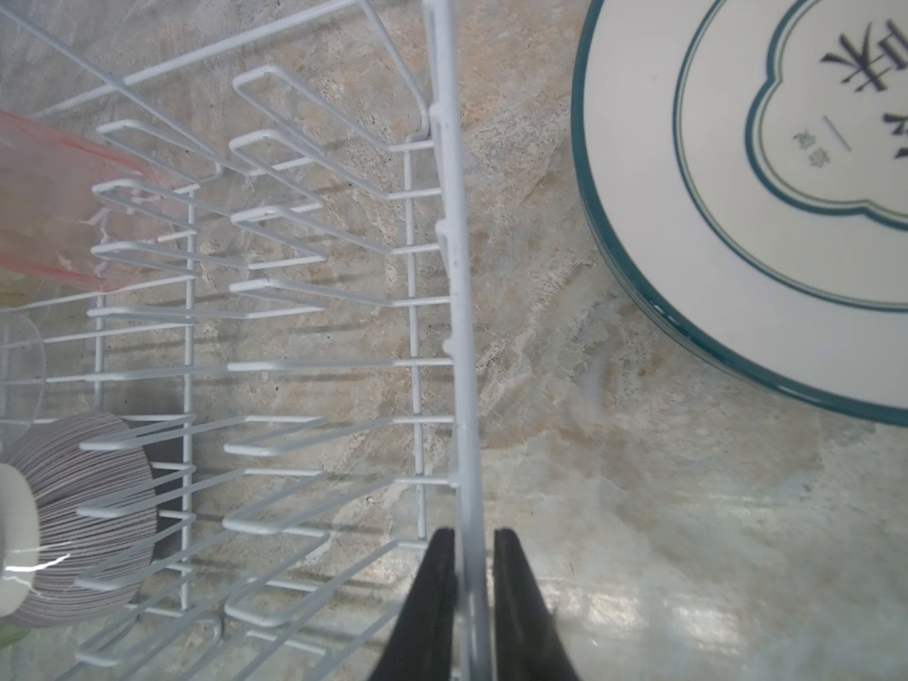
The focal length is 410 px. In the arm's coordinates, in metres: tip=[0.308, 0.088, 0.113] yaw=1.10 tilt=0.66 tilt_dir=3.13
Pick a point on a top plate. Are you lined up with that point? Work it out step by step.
Top plate: pixel (828, 125)
Where the gripper would land if it went straight down: (541, 459)
Offset right in the image ≈ 0.108 m
Offset up in the image ≈ 0.119 m
Image right, in the arm's axes = (cos(yaw), sin(yaw)) = (cos(1.10), sin(1.10)) = (0.454, 0.891)
Image up, in the arm's axes = (-sin(yaw), cos(yaw)) = (-0.891, 0.454)
Move = offset right × image right + offset up × image up = 0.108 × (0.454, 0.891) + 0.119 × (-0.891, 0.454) = (-0.057, 0.150) m
New position = tip + move = (0.308, 0.088) + (-0.057, 0.150) = (0.251, 0.238) m
Distance to move = √((-0.057)² + 0.150²) = 0.160 m
Lined up (within 0.02 m)? 0.160 ≥ 0.02, so no
